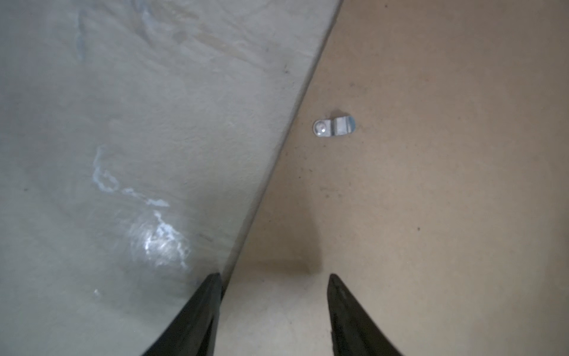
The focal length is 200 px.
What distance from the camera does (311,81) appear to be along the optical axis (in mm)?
94

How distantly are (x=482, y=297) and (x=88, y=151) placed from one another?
23.0cm

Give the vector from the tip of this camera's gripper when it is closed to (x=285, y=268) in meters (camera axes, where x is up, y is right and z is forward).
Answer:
(0.005, 0.007, 0.007)

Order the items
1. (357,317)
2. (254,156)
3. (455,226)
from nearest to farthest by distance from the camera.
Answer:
1. (357,317)
2. (254,156)
3. (455,226)

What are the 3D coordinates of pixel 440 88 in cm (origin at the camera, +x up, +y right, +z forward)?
(4.2, 9.0, 10.7)

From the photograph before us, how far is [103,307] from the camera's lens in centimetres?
8.7

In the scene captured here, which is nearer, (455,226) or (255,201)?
(255,201)

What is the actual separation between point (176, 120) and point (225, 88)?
0.025 m

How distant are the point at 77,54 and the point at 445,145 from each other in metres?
0.178

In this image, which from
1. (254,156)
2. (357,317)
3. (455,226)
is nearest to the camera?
(357,317)

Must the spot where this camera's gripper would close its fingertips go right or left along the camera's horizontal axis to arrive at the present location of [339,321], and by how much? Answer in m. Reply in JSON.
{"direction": "right", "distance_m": 0.027}

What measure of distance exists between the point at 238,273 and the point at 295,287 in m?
0.031

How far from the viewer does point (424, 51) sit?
0.103 meters

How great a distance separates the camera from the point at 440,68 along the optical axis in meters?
0.106

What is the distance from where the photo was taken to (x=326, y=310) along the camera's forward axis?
0.108 metres

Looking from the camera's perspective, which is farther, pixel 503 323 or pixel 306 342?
pixel 503 323

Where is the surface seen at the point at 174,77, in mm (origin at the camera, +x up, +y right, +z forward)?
(37, -41, 83)

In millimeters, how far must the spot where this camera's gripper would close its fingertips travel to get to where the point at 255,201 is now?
39

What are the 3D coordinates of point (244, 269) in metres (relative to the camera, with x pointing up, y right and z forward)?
(-0.044, -0.014, 0.097)

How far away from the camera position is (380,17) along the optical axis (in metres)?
0.097

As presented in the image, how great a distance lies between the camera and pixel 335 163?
10.0 centimetres

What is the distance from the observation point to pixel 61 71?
0.248ft

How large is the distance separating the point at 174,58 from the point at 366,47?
8.9cm

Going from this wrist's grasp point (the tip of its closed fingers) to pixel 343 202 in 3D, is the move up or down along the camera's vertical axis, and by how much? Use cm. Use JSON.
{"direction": "up", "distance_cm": 3.6}

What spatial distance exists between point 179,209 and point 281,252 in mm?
52

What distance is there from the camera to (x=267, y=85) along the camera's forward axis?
9.0 centimetres
